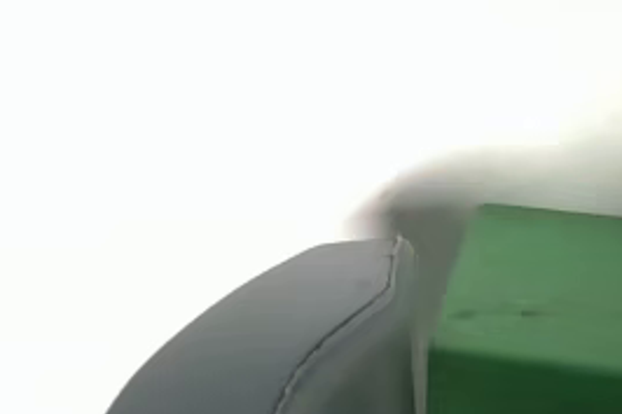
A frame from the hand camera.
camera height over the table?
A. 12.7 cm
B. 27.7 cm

A

